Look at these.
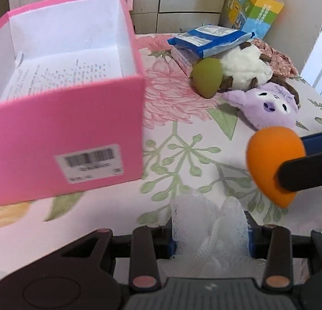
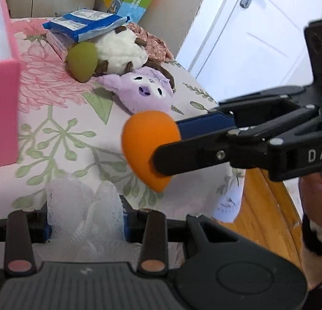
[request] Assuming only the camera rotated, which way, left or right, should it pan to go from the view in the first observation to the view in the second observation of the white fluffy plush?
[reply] right
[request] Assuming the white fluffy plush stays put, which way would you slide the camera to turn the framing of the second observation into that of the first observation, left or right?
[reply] left
